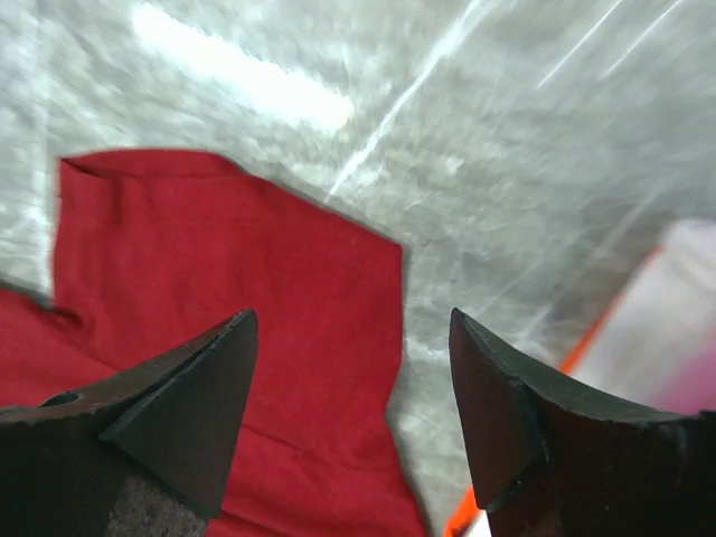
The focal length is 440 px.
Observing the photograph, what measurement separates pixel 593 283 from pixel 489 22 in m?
0.125

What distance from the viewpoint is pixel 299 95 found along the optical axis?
204mm

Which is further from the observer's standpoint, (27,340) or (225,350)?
(27,340)

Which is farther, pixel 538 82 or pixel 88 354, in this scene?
pixel 88 354

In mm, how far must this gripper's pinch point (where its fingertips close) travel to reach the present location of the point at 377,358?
89

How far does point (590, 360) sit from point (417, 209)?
0.099 meters

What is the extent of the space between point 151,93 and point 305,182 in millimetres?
88

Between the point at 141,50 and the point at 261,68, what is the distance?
0.061m

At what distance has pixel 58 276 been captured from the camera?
250 millimetres

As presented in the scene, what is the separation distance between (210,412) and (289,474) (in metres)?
0.180

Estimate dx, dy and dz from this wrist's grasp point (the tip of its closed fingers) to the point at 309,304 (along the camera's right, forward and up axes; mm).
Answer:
(-25, 81, -2)

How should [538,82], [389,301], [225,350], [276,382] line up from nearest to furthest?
[225,350], [538,82], [389,301], [276,382]

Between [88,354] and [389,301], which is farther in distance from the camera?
[88,354]

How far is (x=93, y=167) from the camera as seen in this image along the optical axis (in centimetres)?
22.9

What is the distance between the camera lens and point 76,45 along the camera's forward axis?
0.214 metres

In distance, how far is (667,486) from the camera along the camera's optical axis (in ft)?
0.147

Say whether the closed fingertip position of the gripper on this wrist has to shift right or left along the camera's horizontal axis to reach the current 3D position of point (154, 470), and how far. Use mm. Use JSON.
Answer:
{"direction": "left", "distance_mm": 33}

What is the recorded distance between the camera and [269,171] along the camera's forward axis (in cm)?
21.6

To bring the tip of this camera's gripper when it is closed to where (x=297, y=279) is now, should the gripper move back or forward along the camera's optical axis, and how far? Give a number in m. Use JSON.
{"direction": "forward", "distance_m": 0.078}

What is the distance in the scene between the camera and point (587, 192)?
195 mm

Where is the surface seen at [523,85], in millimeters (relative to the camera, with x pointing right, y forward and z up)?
(67, 187, 78)

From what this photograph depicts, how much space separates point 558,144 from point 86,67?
0.754ft

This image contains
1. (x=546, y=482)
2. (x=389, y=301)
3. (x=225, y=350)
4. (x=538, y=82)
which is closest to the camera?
(x=546, y=482)

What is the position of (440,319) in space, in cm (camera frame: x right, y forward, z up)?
(3.7, 22.2, -2.7)

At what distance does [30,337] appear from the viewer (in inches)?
10.42

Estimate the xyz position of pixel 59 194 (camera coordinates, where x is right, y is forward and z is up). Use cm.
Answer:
(-16.7, 23.6, 3.9)

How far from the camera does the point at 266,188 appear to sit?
215 millimetres
